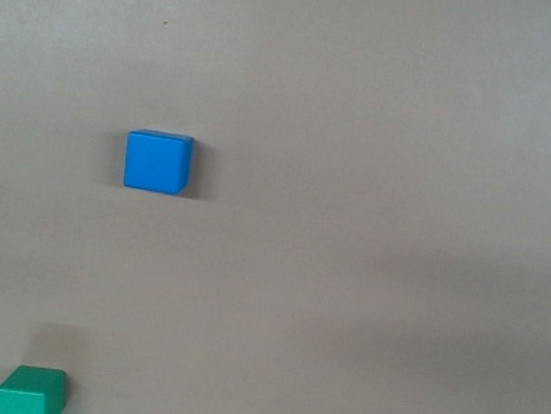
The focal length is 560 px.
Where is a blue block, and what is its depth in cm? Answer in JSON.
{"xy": [155, 155], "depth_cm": 48.8}
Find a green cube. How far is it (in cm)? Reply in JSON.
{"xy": [31, 397], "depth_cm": 55.4}
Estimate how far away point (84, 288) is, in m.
0.57
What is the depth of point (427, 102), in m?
0.53
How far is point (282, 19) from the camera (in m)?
0.51
